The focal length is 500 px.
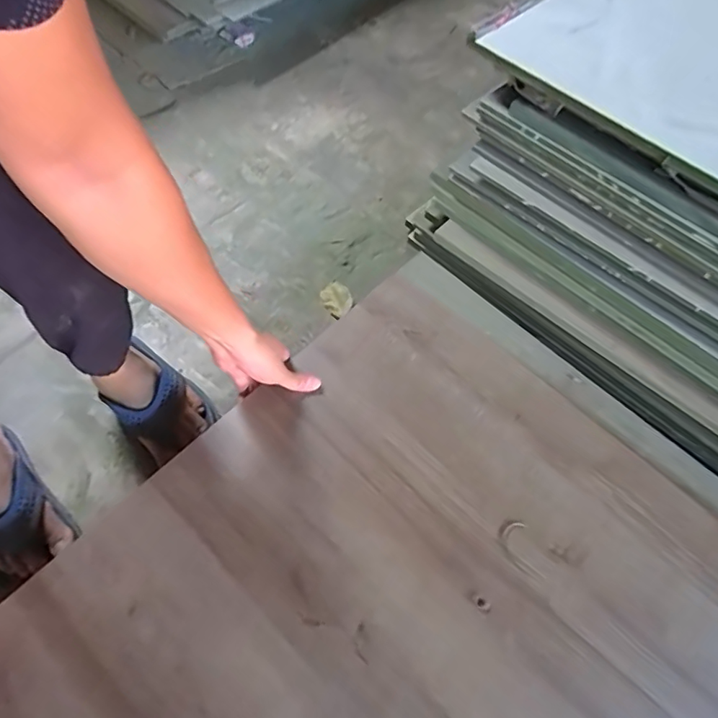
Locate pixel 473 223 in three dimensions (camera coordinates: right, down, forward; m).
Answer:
(0.183, -0.216, 0.809)

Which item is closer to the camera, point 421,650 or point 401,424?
point 421,650

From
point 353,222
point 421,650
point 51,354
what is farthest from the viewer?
point 353,222

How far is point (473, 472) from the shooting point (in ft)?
2.117

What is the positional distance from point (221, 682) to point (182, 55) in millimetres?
1389

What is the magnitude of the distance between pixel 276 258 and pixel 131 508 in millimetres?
537

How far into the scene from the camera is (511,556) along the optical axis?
604mm

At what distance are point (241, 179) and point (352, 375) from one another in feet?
1.967

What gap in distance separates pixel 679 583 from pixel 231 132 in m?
1.184

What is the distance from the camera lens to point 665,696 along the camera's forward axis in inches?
21.86

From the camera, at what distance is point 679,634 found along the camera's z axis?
0.585m

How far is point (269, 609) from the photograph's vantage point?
556 millimetres

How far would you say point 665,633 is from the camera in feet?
1.920

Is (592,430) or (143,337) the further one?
(143,337)

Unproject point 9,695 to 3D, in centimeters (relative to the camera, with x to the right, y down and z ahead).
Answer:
(-35.1, 33.8, 50.7)

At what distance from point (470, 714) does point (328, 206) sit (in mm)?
868

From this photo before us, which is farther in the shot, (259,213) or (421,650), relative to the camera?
(259,213)

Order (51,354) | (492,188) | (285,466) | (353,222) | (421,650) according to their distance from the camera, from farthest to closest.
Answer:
(353,222)
(51,354)
(492,188)
(285,466)
(421,650)

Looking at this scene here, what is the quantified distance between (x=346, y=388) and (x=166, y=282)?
1.038 ft

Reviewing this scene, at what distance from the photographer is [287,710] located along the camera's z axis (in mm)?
515

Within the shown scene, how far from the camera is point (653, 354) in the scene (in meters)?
0.720

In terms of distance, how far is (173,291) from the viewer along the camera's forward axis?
0.442 m

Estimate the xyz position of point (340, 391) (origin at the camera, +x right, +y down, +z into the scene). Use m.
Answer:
(-0.025, 0.045, 0.686)
